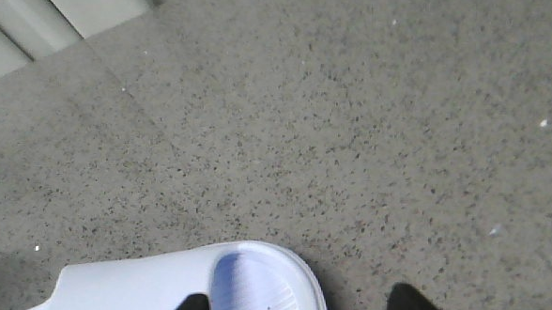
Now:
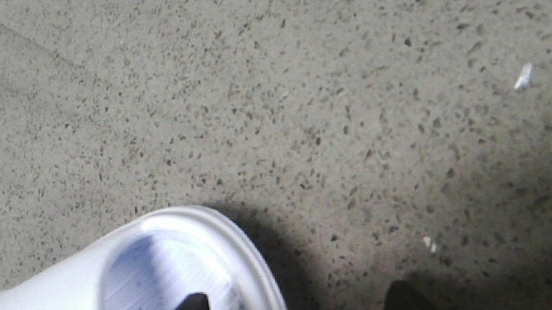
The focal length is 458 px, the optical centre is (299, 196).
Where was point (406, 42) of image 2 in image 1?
[432, 191]
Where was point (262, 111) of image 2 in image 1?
[329, 202]
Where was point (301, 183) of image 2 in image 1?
[345, 252]
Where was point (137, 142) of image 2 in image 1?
[233, 196]
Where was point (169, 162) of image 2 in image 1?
[253, 215]
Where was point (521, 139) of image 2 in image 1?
[484, 262]
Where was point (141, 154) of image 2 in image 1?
[233, 204]
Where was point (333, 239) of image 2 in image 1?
[358, 290]
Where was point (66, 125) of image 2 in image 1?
[178, 169]
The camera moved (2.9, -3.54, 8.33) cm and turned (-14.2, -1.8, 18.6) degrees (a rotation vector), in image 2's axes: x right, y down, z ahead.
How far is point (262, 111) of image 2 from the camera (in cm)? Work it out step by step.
Same point in image 1: (329, 202)
Lens distortion: small
Corrected for the turn = (329, 202) rotated by (14.2, 1.8, -18.6) degrees = (326, 76)
Disparity in x = 326 - 262 = 64 px
Pixels from centre = 326 - 299 = 27 px
Depth = (focal length * move right - pixels from centre * move ahead) / disparity = (458 * 2.9 - 27 * 8.33) / 64 = (1328.2 - 224.91) / 64 = 1103.29 / 64 = 17.2 cm
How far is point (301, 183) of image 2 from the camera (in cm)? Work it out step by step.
Same point in image 1: (345, 252)
Lens distortion: small
Corrected for the turn = (345, 252) rotated by (14.2, 1.8, -18.6) degrees = (357, 120)
Disparity in y = 120 - 183 = -63 px
Pixels from centre = 120 - 196 = -76 px
Depth = (focal length * move down - pixels from centre * move ahead) / disparity = (458 * (-3.54) - (-76) * 8.33) / (-63) = (-1621.32 - (-633.08)) / (-63) = -988.24 / (-63) = 15.7 cm
